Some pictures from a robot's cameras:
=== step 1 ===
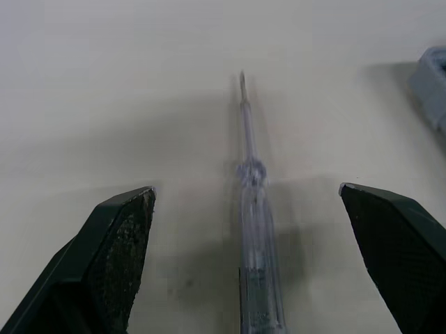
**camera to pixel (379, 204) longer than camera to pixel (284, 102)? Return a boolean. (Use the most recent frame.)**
false

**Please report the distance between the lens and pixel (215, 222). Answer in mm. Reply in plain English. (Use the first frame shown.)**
About 113 mm from the camera.

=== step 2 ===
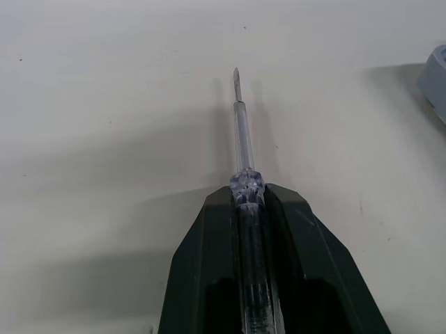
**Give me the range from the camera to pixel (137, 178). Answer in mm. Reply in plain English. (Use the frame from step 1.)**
120 mm.

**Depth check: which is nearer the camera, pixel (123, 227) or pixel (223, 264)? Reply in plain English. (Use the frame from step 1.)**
Should be pixel (123, 227).

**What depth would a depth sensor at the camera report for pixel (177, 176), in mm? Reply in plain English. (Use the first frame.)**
It's roughly 123 mm from the lens.

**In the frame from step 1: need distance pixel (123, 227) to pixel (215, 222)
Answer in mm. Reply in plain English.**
Estimated: 48 mm.

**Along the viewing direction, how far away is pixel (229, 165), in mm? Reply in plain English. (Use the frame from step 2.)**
Close to 121 mm.

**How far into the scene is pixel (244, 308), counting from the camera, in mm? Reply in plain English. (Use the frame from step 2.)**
The camera is 73 mm from pixel (244, 308).

